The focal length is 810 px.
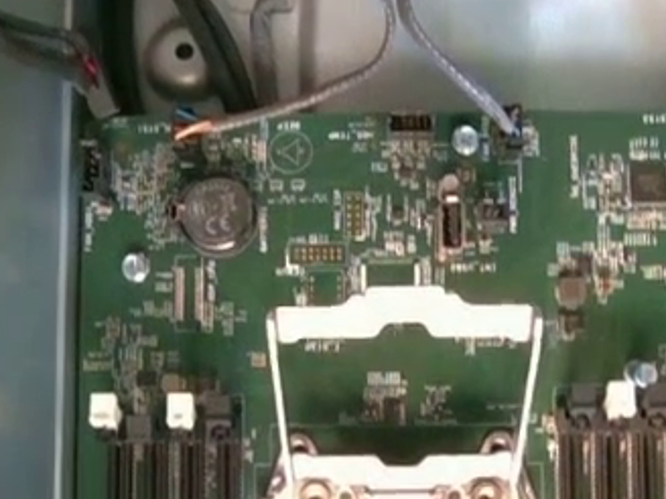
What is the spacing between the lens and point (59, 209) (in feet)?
0.747

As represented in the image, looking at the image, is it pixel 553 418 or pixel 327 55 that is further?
pixel 327 55

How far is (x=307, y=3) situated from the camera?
25.9cm

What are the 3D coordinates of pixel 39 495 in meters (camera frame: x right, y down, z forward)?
(-0.077, 0.065, 0.208)

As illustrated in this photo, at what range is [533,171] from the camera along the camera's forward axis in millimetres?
231

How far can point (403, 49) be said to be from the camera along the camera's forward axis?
25.3cm

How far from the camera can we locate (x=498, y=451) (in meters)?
0.219

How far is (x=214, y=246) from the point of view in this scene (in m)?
0.226

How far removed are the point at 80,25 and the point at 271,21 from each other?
5.8 centimetres

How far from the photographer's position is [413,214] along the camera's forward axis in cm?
23.0

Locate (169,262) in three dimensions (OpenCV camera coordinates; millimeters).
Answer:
(-47, 4, 232)

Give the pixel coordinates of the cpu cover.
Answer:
(405,311)

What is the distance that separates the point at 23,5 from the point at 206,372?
0.106 meters

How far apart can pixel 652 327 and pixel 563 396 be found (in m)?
0.032

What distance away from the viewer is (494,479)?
0.690 feet

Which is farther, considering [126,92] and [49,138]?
[126,92]

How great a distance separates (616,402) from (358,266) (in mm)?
79
